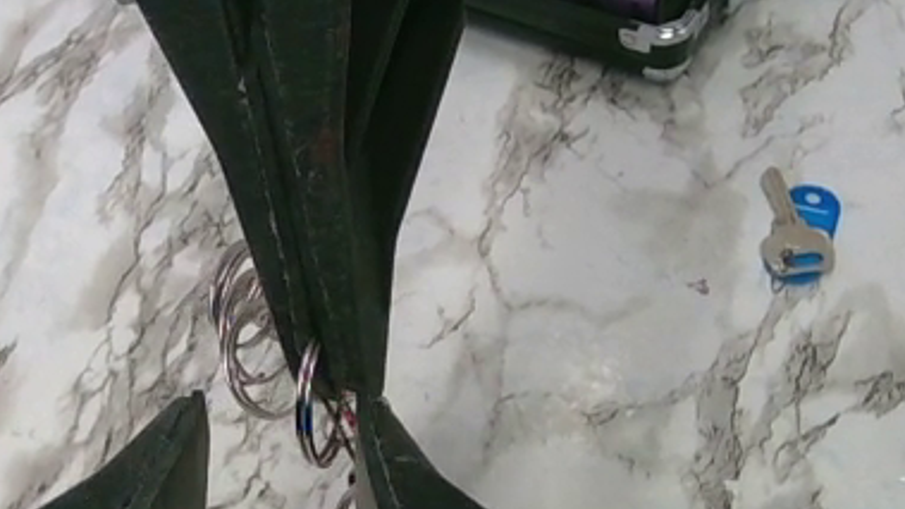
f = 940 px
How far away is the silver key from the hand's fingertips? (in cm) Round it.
about 29 cm
